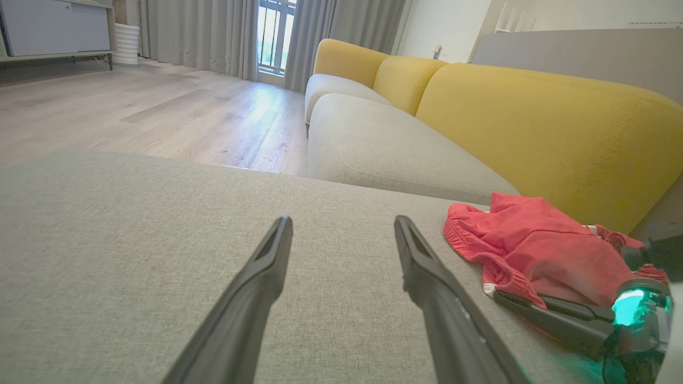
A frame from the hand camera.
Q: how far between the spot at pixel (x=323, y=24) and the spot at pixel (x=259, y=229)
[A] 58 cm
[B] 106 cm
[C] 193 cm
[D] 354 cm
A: D
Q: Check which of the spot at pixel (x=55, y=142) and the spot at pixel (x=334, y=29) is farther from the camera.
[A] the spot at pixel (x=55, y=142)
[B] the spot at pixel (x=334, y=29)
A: B
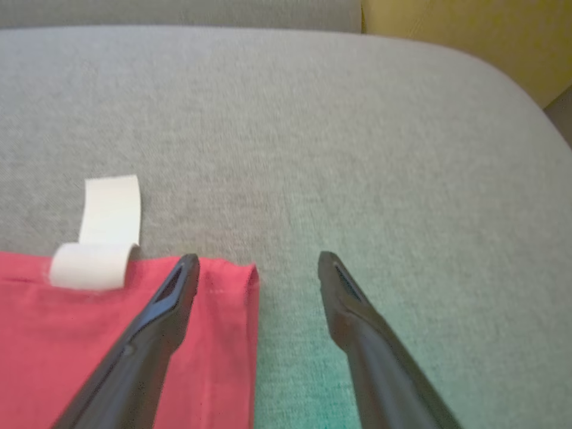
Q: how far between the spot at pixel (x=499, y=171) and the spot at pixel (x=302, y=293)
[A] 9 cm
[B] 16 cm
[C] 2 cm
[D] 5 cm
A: B
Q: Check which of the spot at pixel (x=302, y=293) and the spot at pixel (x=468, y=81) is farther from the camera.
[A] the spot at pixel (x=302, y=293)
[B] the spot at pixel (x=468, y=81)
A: B
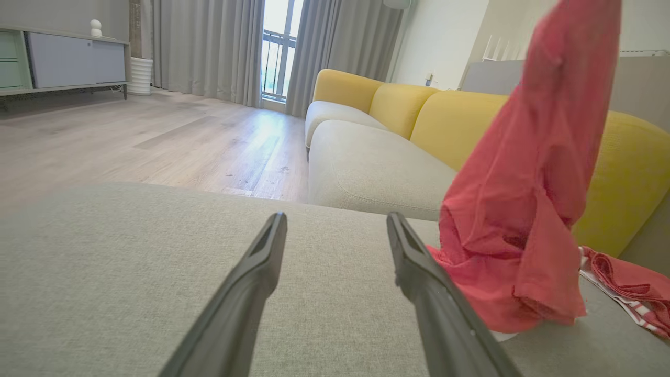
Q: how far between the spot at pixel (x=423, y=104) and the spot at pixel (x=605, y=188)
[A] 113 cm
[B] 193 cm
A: A
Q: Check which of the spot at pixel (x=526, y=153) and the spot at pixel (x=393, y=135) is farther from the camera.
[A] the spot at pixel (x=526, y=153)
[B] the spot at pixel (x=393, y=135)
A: B
